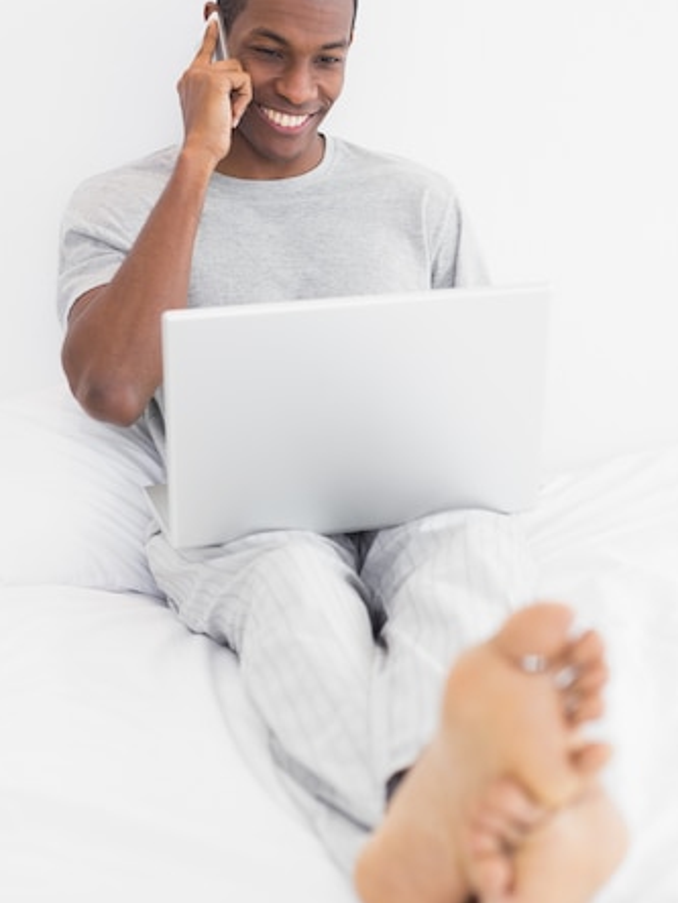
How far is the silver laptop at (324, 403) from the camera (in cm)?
134.9
